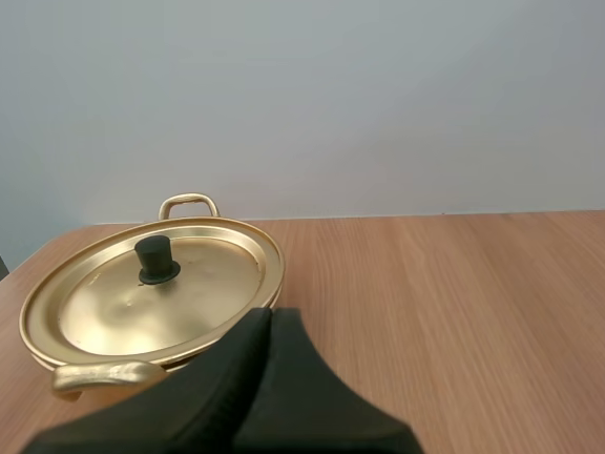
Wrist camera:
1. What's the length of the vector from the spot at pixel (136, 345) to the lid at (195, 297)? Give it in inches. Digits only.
1.7
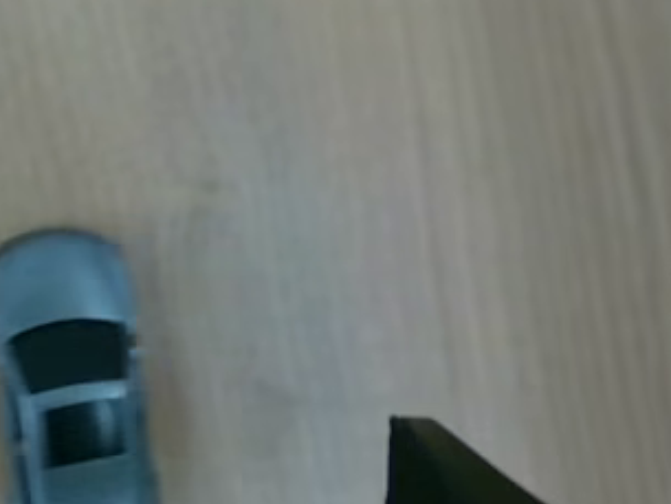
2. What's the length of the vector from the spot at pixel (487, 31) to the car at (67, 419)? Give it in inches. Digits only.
5.1
